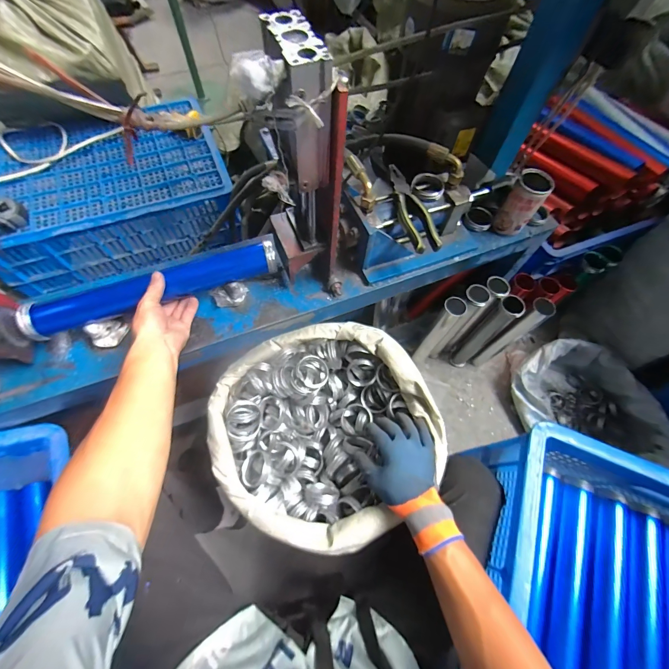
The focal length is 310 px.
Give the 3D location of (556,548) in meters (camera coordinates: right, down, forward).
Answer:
(0.376, 0.362, 0.528)

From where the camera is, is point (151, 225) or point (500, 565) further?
point (151, 225)

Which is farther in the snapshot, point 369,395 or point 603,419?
point 603,419

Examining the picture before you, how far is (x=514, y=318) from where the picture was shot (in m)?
0.771

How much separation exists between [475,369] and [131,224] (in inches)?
42.67

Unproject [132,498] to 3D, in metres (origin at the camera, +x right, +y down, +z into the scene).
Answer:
(-0.195, 0.158, 0.301)

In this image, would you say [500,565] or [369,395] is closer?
[500,565]

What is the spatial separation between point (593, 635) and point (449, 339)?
0.651m

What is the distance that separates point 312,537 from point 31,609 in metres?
0.314

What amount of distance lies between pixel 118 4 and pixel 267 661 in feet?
6.903

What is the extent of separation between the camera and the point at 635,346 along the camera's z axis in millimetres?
887

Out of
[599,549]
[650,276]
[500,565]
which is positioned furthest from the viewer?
[650,276]

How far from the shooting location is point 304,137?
12.90 inches

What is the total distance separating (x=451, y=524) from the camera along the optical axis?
407 mm

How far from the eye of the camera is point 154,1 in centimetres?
177.6

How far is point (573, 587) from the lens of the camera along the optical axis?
50.3cm

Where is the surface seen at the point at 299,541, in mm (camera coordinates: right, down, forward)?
(-49, 294, 443)

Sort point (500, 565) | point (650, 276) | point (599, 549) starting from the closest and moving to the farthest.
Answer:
point (500, 565) → point (599, 549) → point (650, 276)

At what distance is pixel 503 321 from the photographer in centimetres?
79.2

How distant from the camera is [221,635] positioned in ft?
1.341

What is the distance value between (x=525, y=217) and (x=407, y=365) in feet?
1.243

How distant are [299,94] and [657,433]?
3.596 feet

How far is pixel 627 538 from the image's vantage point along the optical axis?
533mm
